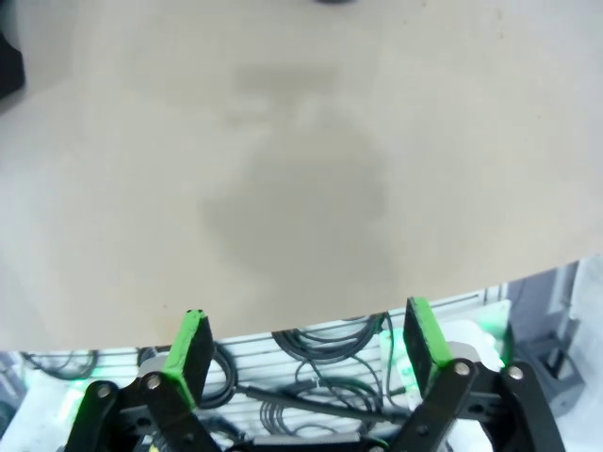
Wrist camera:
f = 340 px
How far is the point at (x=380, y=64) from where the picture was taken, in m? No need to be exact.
0.25 metres
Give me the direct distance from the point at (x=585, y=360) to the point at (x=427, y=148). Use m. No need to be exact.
1.96 metres
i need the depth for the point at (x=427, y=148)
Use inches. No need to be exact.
11 inches
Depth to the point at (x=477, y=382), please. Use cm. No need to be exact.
9 centimetres
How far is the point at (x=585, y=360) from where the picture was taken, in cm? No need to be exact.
132 centimetres
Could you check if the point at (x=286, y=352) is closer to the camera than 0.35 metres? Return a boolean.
false
